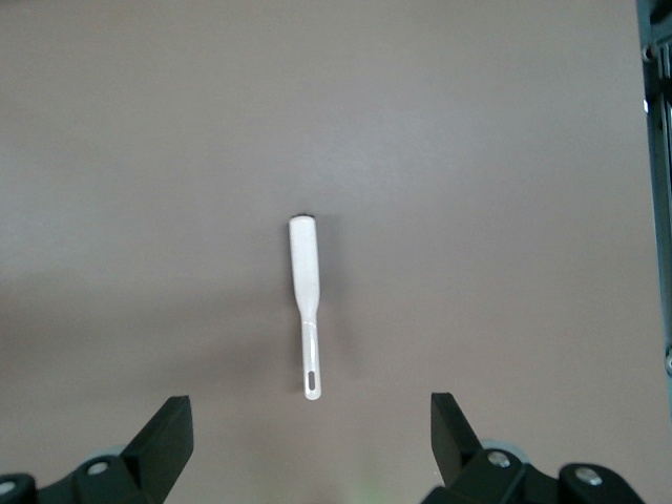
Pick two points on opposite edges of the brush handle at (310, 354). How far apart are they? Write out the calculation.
True size ≈ 11.6 cm
Endpoints: (309, 320), (313, 399)
Size in pixels = √((313 - 309)² + (399 - 320)²) = 79 px
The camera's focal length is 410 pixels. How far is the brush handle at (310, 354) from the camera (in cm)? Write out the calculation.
Distance from the camera = focal length × true size / size in pixels = 410 × 11.6 / 79 = 60.2 cm
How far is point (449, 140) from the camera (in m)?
0.660
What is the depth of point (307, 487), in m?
0.709
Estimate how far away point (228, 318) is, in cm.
67.2
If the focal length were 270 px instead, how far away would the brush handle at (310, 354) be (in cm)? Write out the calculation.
Distance from the camera = focal length × true size / size in pixels = 270 × 11.6 / 79 = 39.6 cm
